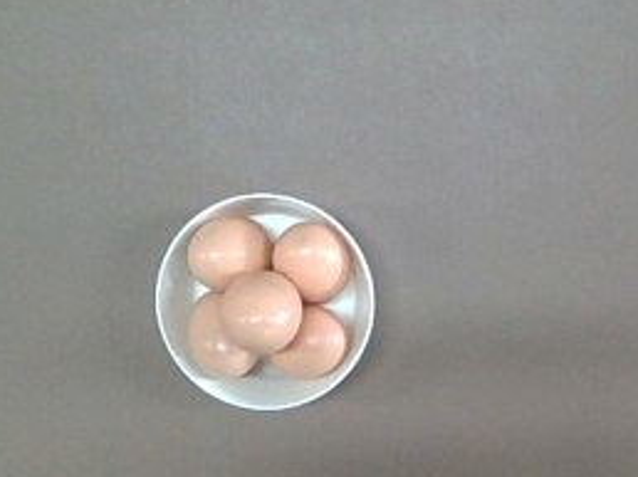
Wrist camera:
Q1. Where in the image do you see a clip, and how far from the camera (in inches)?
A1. No clip in view, so I can't say.

Q2. At what distance from the camera does pixel [436, 127] appear in inches? Answer in a sentence.
A2. I'd estimate 21.9 inches.

Q3. Is there a round white dish in view? Reply YES or NO.
A3. YES

